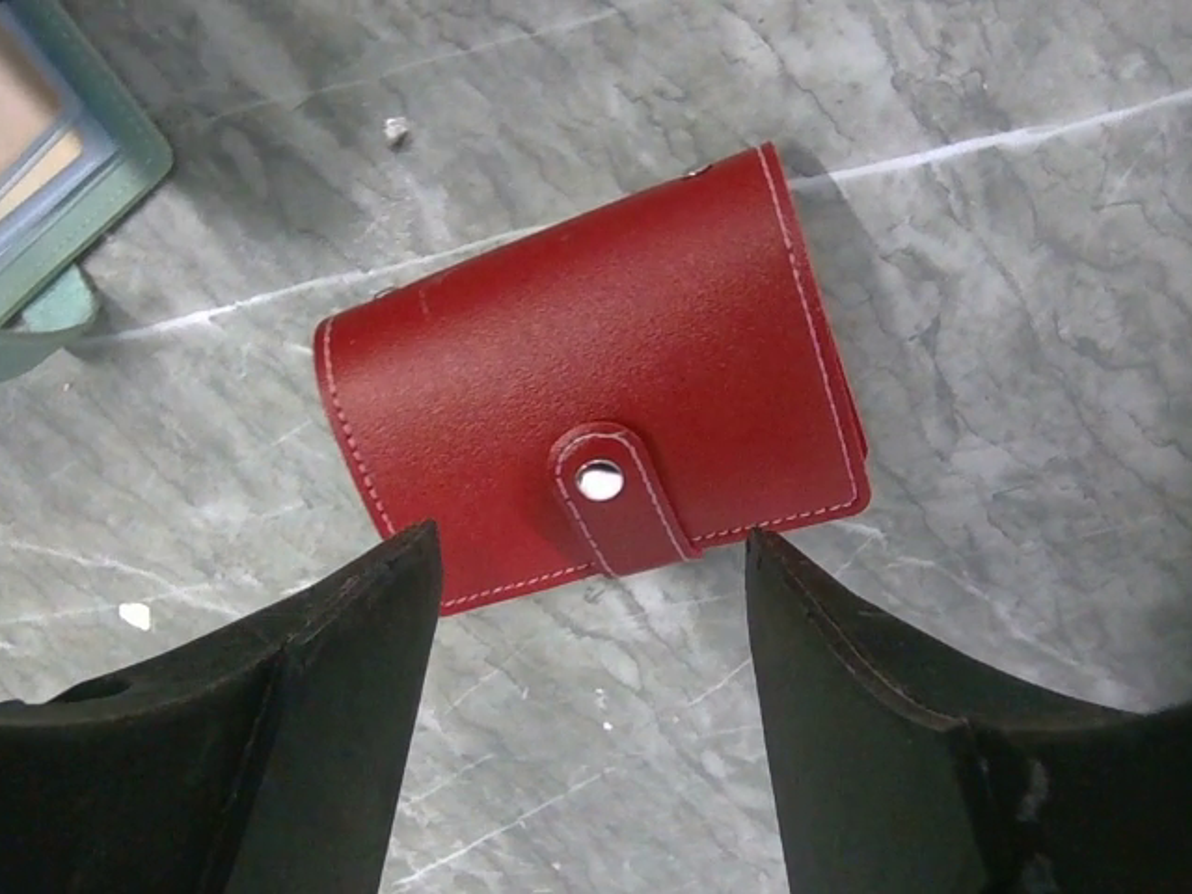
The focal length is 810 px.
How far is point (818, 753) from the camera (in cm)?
9.3
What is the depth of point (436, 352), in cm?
16.7
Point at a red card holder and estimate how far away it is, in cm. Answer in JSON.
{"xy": [589, 447], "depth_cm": 16.3}
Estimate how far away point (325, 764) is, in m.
0.09
